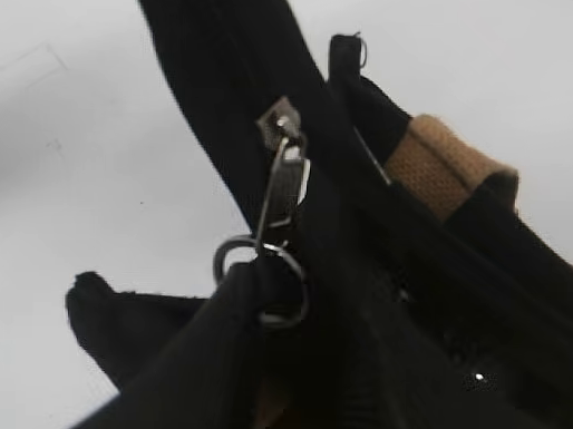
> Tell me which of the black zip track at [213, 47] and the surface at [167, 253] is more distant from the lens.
The surface at [167, 253]
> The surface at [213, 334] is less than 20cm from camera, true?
Yes
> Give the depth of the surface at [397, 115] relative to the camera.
Around 15.3cm
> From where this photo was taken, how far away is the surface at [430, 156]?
Around 15.0cm
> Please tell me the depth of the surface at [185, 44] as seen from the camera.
Around 9.1cm
